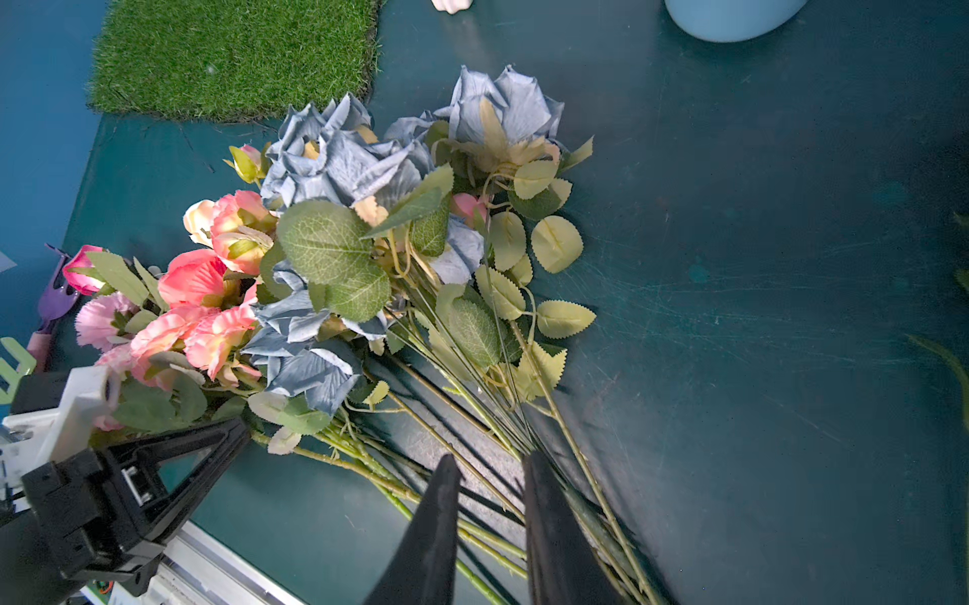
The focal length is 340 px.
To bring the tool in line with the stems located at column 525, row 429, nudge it right.
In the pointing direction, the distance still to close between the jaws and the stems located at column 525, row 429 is 11.7 cm.
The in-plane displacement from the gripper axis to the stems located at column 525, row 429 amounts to 2.9 cm to the right and 11.2 cm down.
